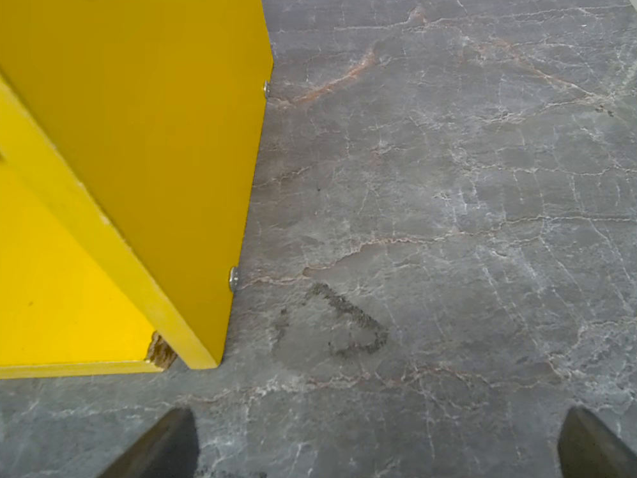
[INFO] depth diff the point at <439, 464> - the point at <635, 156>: -6.4 cm.
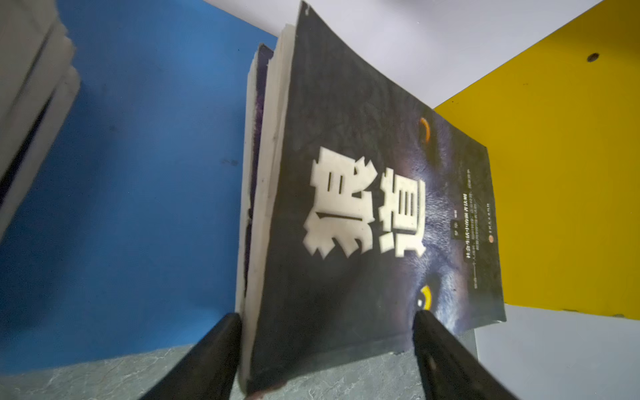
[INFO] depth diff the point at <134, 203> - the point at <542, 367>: -29.0 cm.
